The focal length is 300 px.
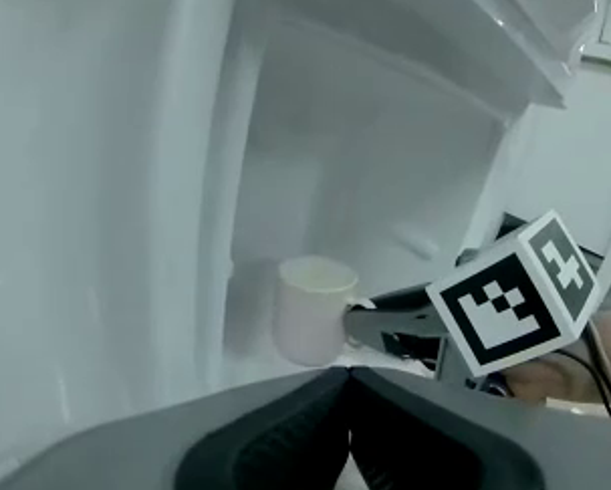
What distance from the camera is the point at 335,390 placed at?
0.095m

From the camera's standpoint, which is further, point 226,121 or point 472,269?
point 472,269

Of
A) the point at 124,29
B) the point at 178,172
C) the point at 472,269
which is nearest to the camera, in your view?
the point at 124,29

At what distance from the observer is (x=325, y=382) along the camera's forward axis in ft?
0.322

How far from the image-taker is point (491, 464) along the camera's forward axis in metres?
0.050

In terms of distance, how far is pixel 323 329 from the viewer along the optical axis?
293 mm

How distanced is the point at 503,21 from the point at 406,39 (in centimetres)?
5.4

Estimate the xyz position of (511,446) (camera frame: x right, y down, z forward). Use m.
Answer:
(0.045, 0.048, 0.054)

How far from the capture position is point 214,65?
0.092 meters

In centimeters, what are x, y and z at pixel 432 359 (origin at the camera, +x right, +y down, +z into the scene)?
(9.4, 8.9, 21.2)

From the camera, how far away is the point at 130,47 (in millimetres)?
67

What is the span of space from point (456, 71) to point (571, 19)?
0.081 metres

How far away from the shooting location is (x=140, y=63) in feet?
0.231

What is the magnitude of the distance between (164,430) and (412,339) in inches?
7.55

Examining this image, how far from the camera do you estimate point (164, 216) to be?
0.315 feet

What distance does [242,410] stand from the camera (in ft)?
0.266

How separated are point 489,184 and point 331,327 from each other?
0.672ft

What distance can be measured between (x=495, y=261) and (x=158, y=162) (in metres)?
0.160

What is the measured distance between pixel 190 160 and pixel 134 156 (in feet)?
0.067

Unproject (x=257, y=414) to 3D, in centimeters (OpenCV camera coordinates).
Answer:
(-1.4, 4.6, 7.9)

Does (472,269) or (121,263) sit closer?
(121,263)

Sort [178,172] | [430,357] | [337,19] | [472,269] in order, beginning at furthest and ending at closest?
[430,357] > [472,269] > [337,19] > [178,172]

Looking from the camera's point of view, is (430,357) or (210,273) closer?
(210,273)
